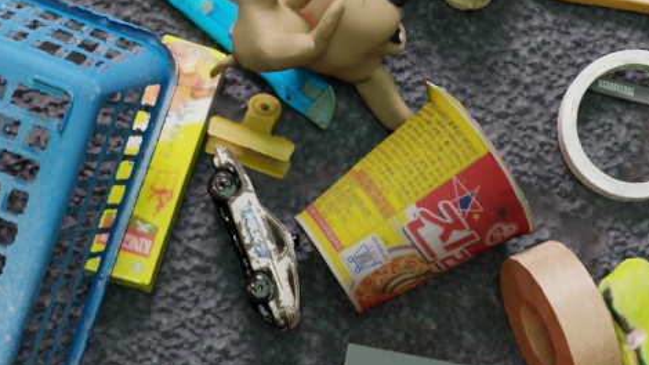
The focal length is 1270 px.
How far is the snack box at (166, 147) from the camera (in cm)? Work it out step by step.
Edges: (194, 42), (140, 289)
Actual size ≈ 14.8 cm
Size in the image = √((194 - 140)² + (289 - 42)²) = 253 px
Depth = focal length × actual size / size in the image = 1270 × 14.8 / 253 = 74.3 cm
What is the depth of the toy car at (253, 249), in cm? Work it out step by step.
Edges: (224, 145), (293, 329)
Actual size ≈ 11.3 cm
Size in the image = √((293 - 224)² + (329 - 145)²) = 197 px
Depth = focal length × actual size / size in the image = 1270 × 11.3 / 197 = 72.8 cm
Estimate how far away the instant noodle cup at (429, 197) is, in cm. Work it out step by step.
Edges: (325, 264), (494, 146)
Actual size ≈ 11.8 cm
Size in the image = √((494 - 325)² + (264 - 146)²) = 206 px
Depth = focal length × actual size / size in the image = 1270 × 11.8 / 206 = 72.7 cm
